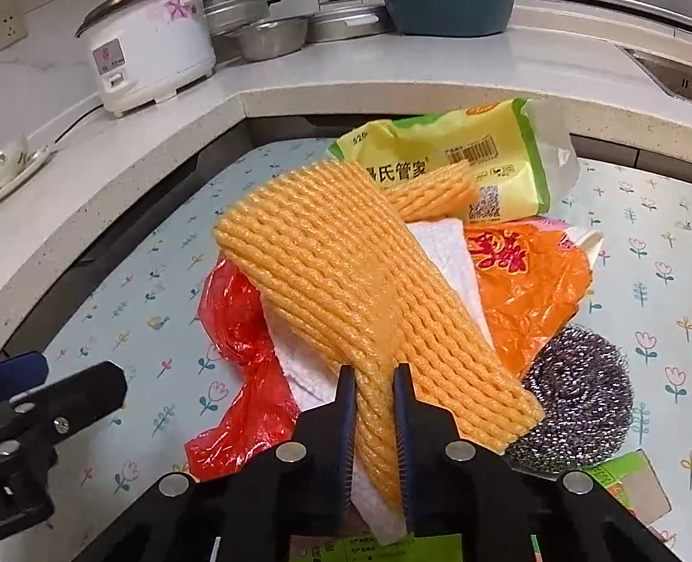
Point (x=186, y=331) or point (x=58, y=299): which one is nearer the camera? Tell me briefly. Measured from the camera, the closer of point (x=186, y=331) and point (x=58, y=299) is point (x=186, y=331).
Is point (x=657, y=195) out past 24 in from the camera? no
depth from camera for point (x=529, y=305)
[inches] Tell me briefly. Along the camera's viewing axis, point (x=529, y=305) is 5.6 in out.
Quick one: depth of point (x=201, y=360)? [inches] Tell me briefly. The distance from the camera to point (x=201, y=360) is 9.3 in.
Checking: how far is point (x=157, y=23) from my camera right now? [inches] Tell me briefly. The z-distance from the camera to point (x=157, y=23) is 18.5 in.
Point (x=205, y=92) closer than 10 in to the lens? no
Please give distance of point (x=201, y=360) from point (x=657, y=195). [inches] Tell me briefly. The straight-line distance between point (x=201, y=360) and point (x=657, y=195) is 16.5 in.
